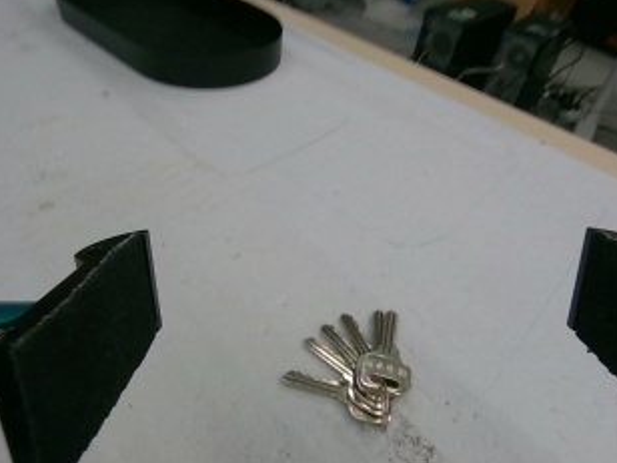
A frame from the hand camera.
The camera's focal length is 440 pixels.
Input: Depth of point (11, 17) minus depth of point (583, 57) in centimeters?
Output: -163.3cm
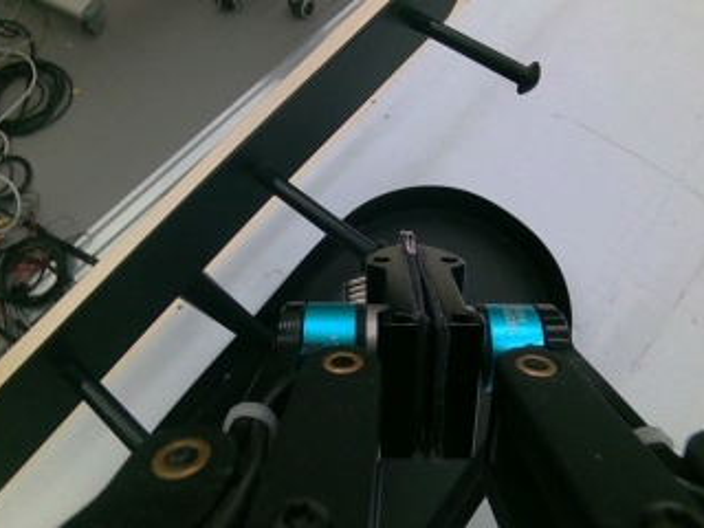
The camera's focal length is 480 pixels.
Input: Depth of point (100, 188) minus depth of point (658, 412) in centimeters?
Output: 98.3cm
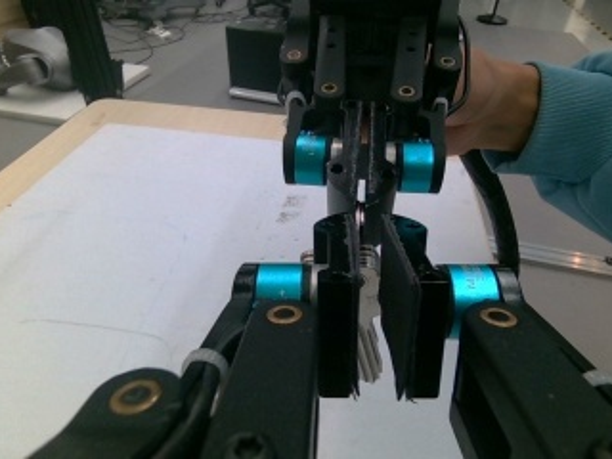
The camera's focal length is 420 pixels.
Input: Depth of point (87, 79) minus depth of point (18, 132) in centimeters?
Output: -56.0cm
